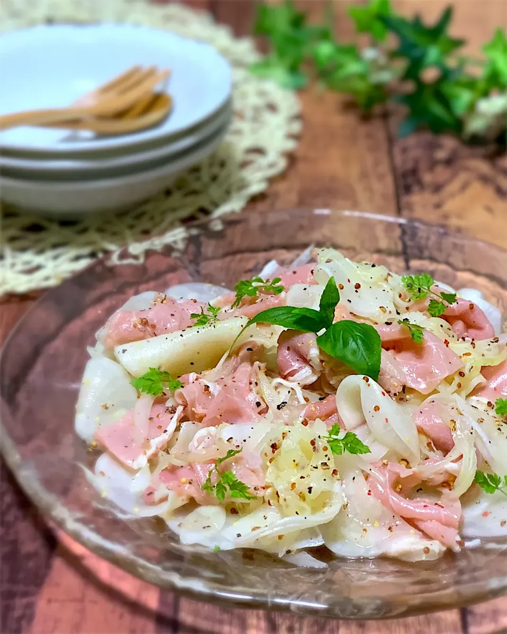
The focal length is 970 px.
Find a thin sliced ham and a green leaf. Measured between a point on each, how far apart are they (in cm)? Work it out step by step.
Thin sliced ham: pixel (149, 321), depth ≈ 44.3 cm
Green leaf: pixel (292, 318), depth ≈ 41.3 cm
Gap across the image ≈ 6.4 cm
Depth gap = 44.3 − 41.3 = 3.0 cm
Distance = √(gap across the image² + depth gap²) = √(6.4² + 3.0²) = 7.1 cm
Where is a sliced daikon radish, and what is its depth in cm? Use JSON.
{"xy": [181, 349], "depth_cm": 42.6}
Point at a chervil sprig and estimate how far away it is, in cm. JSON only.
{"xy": [256, 289], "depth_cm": 44.5}
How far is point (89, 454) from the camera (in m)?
0.42
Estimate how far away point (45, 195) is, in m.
0.54
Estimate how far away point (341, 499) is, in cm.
39.0
